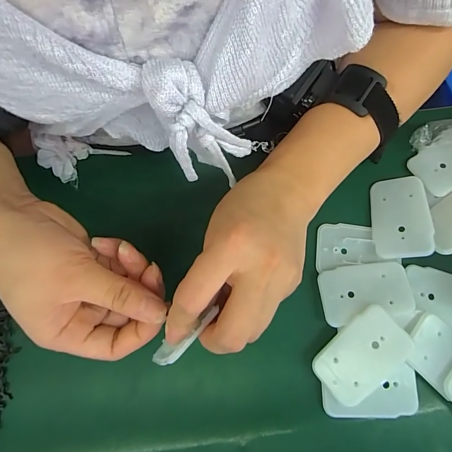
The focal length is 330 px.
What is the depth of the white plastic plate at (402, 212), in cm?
27.4
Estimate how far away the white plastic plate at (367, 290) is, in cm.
25.6
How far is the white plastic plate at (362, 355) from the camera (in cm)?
24.2
